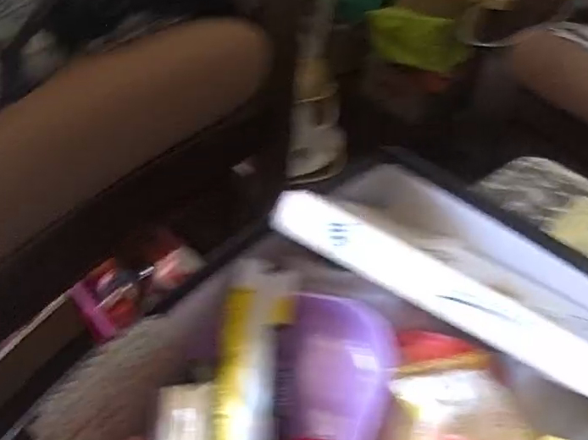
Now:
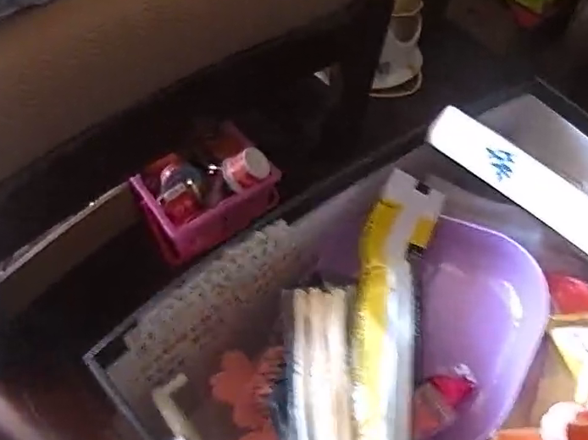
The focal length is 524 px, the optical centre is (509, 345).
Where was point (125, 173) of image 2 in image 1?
[69, 281]
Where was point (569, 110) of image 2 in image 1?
[429, 172]
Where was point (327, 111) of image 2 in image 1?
[249, 203]
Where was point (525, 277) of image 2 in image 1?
[373, 337]
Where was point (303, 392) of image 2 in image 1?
out of view
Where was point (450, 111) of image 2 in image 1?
[295, 194]
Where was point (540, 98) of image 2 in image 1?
[396, 165]
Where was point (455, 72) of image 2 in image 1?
[374, 147]
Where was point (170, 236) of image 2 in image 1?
hidden
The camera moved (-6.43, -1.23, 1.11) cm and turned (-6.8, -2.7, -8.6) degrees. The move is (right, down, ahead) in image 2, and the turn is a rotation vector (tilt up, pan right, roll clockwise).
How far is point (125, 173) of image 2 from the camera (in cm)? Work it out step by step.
Same point in image 1: (69, 281)
Lens distortion: too large to triangulate
Depth ~ 54.2 cm
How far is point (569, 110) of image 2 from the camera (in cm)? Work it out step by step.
Same point in image 1: (429, 172)
Lens distortion: too large to triangulate
Depth ~ 34.2 cm
